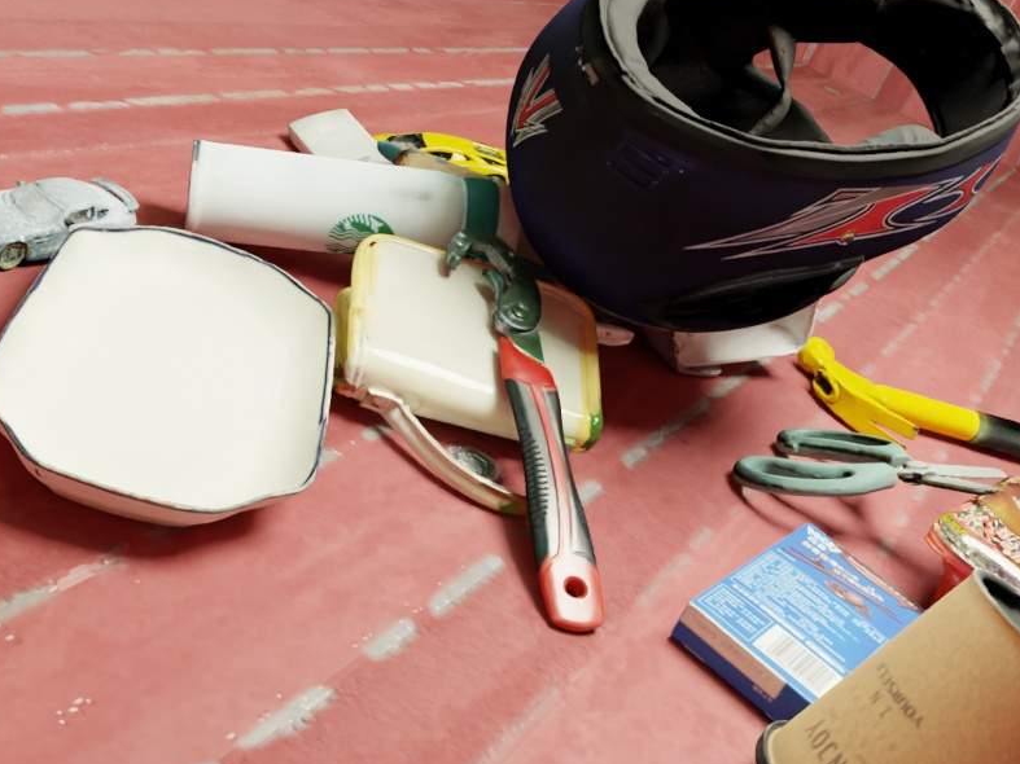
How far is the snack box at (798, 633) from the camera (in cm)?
64.7
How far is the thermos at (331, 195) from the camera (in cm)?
81.1
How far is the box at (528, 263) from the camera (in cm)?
91.4
